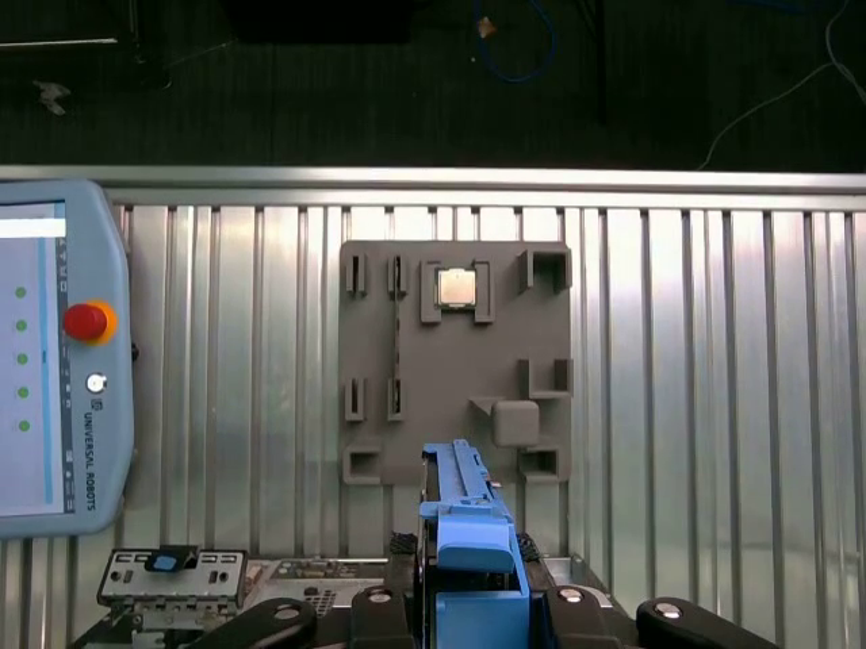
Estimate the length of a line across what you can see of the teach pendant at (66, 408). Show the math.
Real size ≈ 29.2 cm
Endpoints: (66, 180), (66, 534)
Size in the image = 534 − 180 = 354 px
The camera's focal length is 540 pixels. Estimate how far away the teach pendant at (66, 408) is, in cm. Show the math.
Depth = focal length × real size ÷ size in the image = 540 × 29.2 ÷ 354 = 44.5 cm
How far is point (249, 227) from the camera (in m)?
0.487
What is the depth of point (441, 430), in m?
0.475
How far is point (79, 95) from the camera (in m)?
1.319
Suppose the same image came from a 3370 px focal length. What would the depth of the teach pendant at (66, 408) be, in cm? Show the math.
Depth = focal length × real size ÷ size in the image = 3370 × 29.2 ÷ 354 = 278.0 cm
